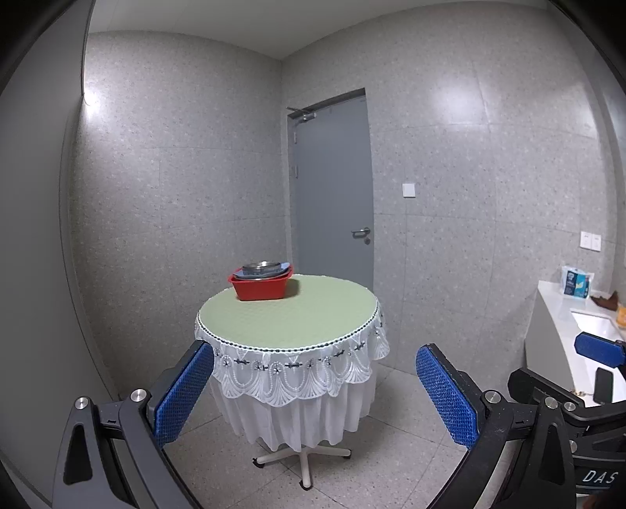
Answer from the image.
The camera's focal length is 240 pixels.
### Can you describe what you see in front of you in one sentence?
I see a small grey-walled room with a closed door, a round table with a green top and white lace cloth holding a red basin of dishes, and a white counter on the right.

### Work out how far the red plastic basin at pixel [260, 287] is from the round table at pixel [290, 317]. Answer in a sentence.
My estimate is 0.2 meters.

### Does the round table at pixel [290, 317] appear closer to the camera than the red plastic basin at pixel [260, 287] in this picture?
yes

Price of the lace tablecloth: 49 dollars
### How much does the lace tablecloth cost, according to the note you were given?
49 dollars

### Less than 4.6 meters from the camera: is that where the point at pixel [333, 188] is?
yes

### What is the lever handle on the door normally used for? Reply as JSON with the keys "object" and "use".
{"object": "door handle", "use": "opening and closing the door"}

